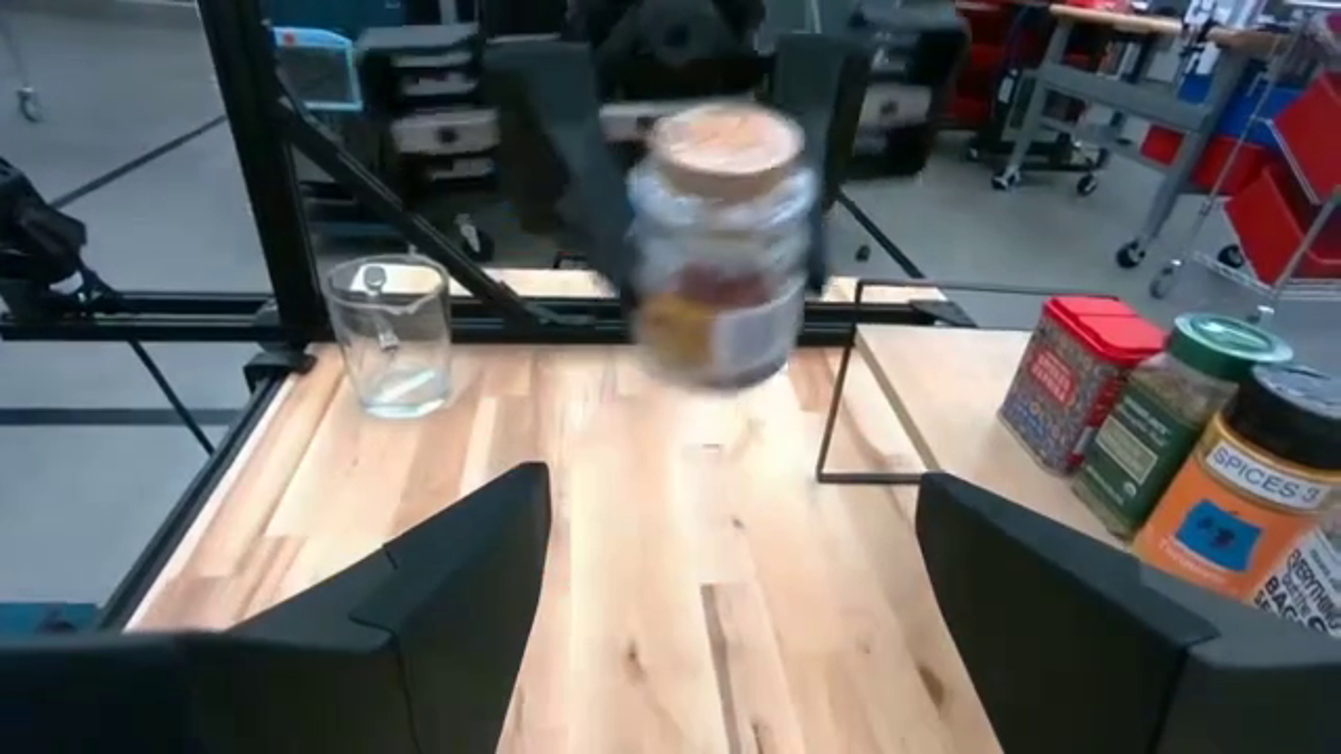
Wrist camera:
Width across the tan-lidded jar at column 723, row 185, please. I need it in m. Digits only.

0.037

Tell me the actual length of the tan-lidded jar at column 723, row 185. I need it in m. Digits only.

0.064

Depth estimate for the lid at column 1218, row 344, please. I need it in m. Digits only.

0.288

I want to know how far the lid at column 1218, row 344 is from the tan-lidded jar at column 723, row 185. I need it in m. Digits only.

0.274

